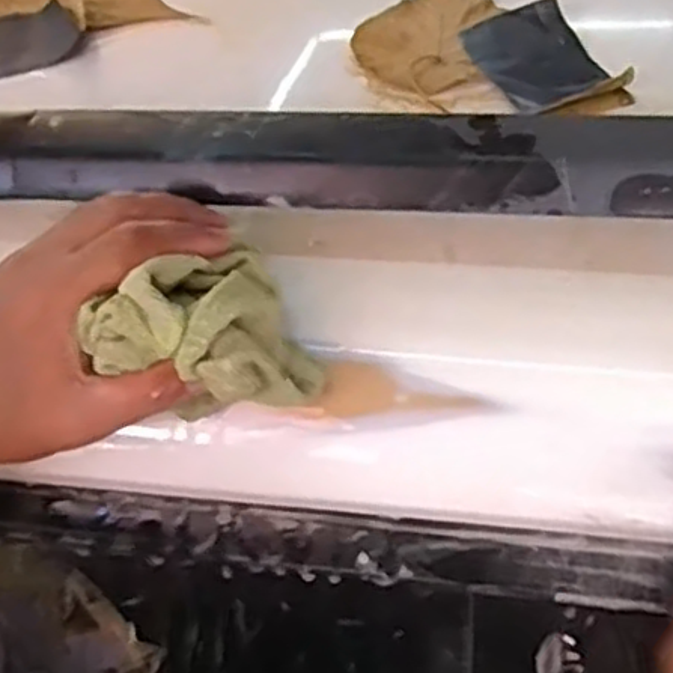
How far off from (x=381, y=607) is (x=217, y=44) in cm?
38.3

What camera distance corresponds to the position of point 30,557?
47.4 cm

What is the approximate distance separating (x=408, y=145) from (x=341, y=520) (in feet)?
0.57

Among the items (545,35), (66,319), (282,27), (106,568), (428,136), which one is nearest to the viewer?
(66,319)

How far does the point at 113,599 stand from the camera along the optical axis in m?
0.48

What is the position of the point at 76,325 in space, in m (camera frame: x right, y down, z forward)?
(-0.105, -0.005, 0.381)

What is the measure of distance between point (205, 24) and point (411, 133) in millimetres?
262

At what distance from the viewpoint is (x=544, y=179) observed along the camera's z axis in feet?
1.32

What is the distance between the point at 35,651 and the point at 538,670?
254 millimetres

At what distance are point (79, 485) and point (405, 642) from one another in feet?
0.56

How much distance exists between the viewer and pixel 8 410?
0.40 metres

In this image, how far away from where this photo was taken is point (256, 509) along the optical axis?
43.5cm

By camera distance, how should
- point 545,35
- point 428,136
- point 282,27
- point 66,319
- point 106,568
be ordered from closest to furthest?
point 66,319
point 428,136
point 106,568
point 545,35
point 282,27

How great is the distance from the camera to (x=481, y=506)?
1.348 ft

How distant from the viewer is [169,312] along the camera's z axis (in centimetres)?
37.0

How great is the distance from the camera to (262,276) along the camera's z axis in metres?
0.42

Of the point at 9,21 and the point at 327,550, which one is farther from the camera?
the point at 9,21

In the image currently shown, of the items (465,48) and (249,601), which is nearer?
(249,601)

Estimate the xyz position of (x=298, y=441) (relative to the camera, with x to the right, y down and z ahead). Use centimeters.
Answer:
(-1.7, 4.7, 42.1)

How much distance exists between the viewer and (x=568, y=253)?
0.44m

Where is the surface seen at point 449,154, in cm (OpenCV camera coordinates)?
(5.1, -8.3, 41.4)

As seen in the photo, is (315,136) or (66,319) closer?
(66,319)

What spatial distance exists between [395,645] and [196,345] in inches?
7.23
